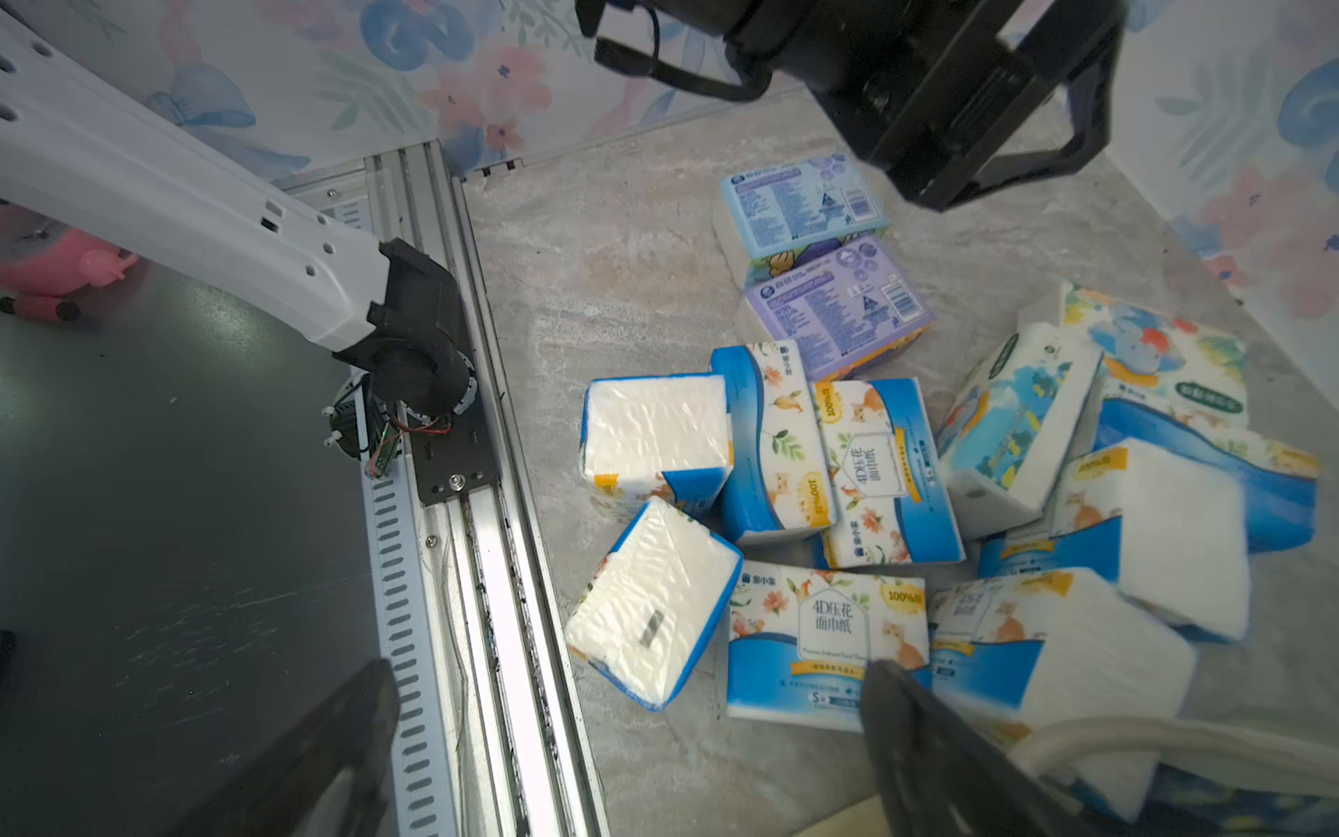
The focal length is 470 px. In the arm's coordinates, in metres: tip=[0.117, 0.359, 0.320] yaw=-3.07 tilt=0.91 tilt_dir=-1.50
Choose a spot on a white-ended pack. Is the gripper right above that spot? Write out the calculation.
White-ended pack: at (653, 602)
Where the gripper would land: (641, 669)
Error right in the image ≈ 0.005 m
Error up in the image ≈ 0.031 m
Image right, in the arm's axes = (cos(yaw), sin(yaw)) = (cos(-3.07), sin(-3.07)) = (-0.997, -0.072)
Image up, in the arm's axes = (-sin(yaw), cos(yaw)) = (0.072, -0.997)
Move = error right × image right + error up × image up = 0.005 × (-0.997, -0.072) + 0.031 × (0.072, -0.997) = (-0.003, -0.031) m
Goal = tip + move = (0.117, 0.359) + (-0.003, -0.031) = (0.114, 0.328) m
Distance to move = √((-0.003)² + (-0.031)²) = 0.031 m
Lined up (within 0.02 m)? 0.031 ≥ 0.02, so no
